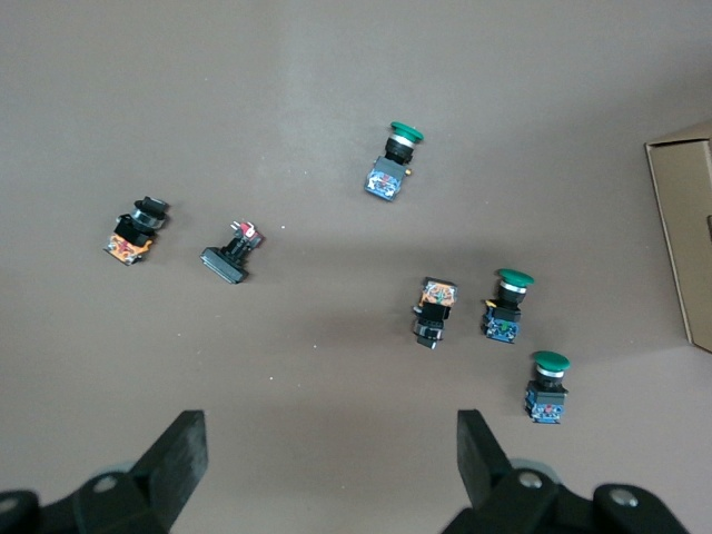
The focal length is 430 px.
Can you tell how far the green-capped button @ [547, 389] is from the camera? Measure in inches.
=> It's roughly 19.3 in from the lens.
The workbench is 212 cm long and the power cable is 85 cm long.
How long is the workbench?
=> The workbench is 212 cm long.
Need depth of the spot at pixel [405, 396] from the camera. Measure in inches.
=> That's 20.6 in.
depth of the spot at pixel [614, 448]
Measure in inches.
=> About 20.9 in from the camera.
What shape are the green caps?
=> The green caps are round.
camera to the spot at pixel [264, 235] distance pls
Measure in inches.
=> Depth: 19.3 in.
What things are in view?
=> Several small push-button or switch components, part of a cardboard box, and two black gripper fingers are on or above a grey surface.
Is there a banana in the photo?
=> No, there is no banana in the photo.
